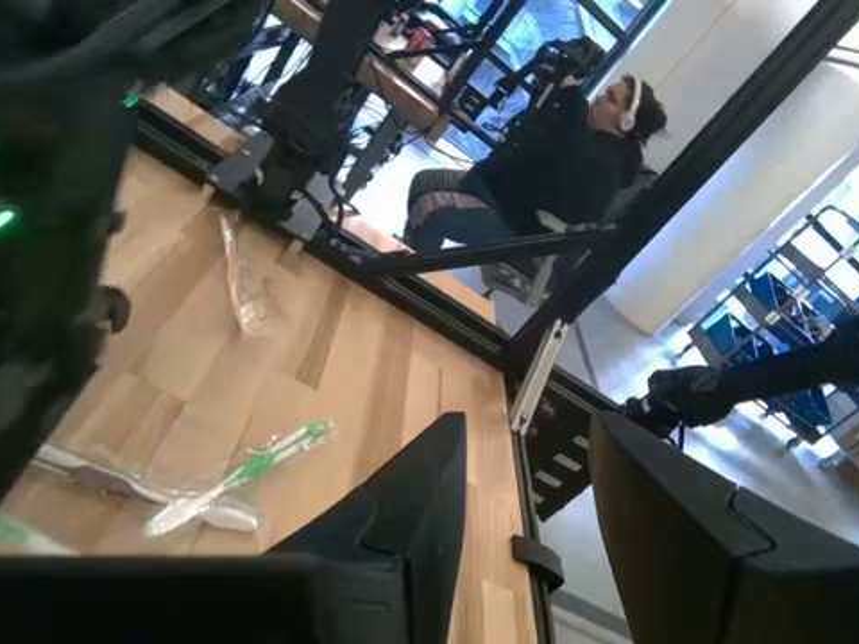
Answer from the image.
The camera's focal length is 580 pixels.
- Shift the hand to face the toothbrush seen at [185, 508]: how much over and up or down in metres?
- 0.195 metres left, 0.170 metres down
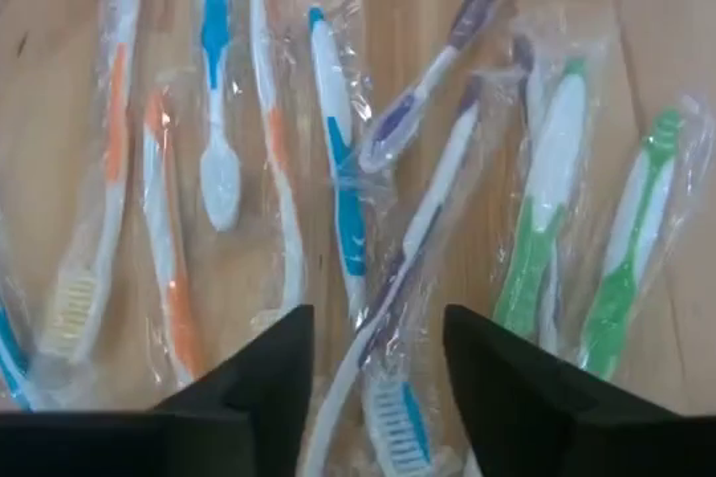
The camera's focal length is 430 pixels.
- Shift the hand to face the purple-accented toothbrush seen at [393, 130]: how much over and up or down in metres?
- 0.008 metres right, 0.039 metres up
